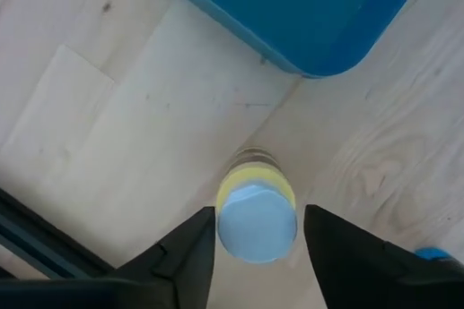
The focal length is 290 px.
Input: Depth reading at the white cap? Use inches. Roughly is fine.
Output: 4
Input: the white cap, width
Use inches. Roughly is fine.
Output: 1
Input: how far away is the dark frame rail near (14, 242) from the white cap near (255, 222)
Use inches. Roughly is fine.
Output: 7
